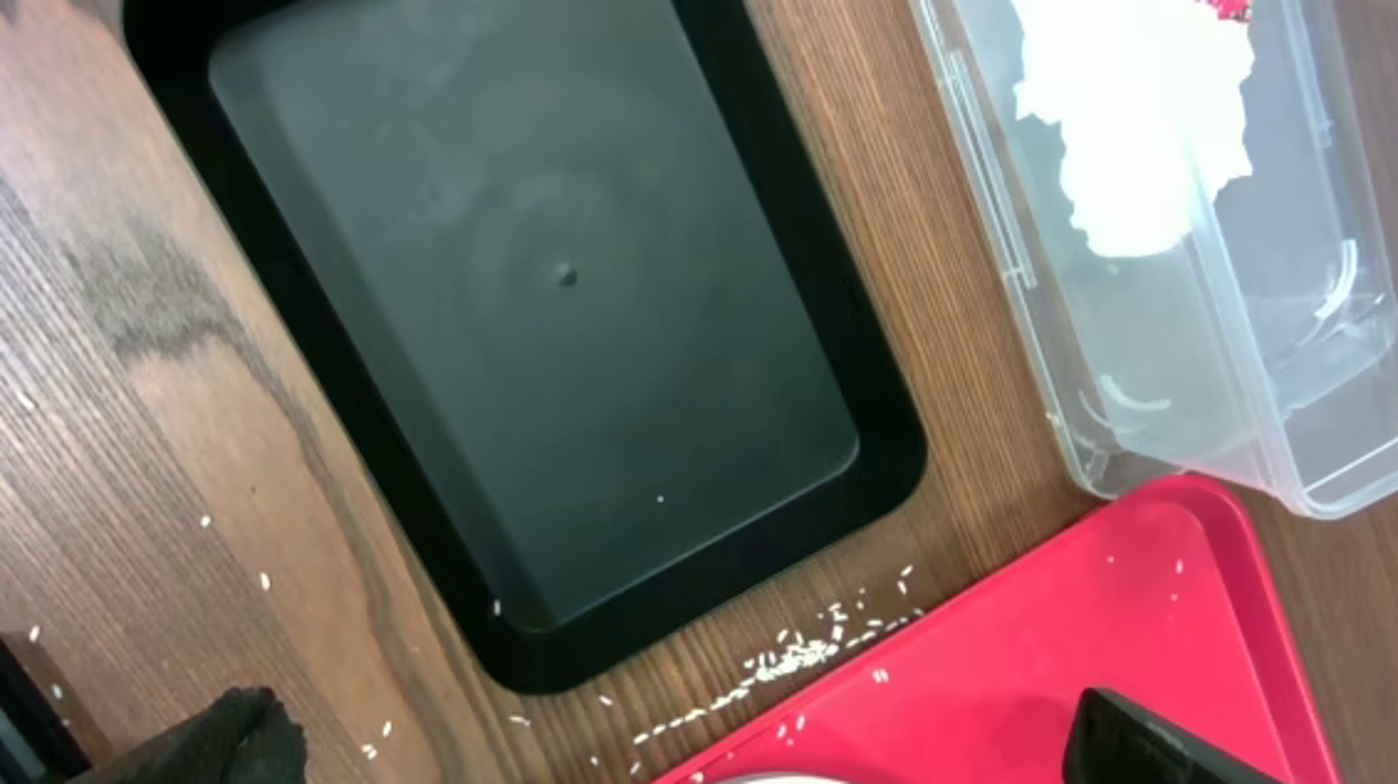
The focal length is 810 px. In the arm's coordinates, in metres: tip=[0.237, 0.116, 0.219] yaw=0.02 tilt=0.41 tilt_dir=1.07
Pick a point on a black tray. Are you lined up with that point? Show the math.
Black tray: pixel (510, 171)
Going straight down, the gripper lands at: (558, 471)
Error right in the picture ≈ -0.018 m
Error up in the picture ≈ 0.114 m
Picture right, in the arm's axes = (cos(yaw), sin(yaw)) = (cos(0.02), sin(0.02)) = (1.000, 0.020)
Picture up, in the arm's axes = (-sin(yaw), cos(yaw)) = (-0.020, 1.000)
Move = error right · picture right + error up · picture up = -0.018 · (1.000, 0.020) + 0.114 · (-0.020, 1.000) = (-0.020, 0.114) m
Goal = tip + move = (0.237, 0.116) + (-0.020, 0.114) = (0.217, 0.230) m
Length of the move = √((-0.020)² + 0.114²) = 0.116 m
Lined up (within 0.02 m)? 0.116 ≥ 0.02, so no
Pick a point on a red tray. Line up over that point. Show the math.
Red tray: pixel (1136, 609)
Going straight down, the gripper lands at: (558, 471)
Error right in the picture ≈ 0.278 m
Error up in the picture ≈ -0.072 m
Picture right, in the arm's axes = (cos(yaw), sin(yaw)) = (cos(0.02), sin(0.02)) = (1.000, 0.020)
Picture up, in the arm's axes = (-sin(yaw), cos(yaw)) = (-0.020, 1.000)
Move = error right · picture right + error up · picture up = 0.278 · (1.000, 0.020) + (-0.072) · (-0.020, 1.000) = (0.279, -0.066) m
Goal = tip + move = (0.237, 0.116) + (0.279, -0.066) = (0.516, 0.050) m
Length of the move = √(0.279² + (-0.066)²) = 0.287 m
Lined up before the move (within 0.02 m)? 0.287 ≥ 0.02, so no
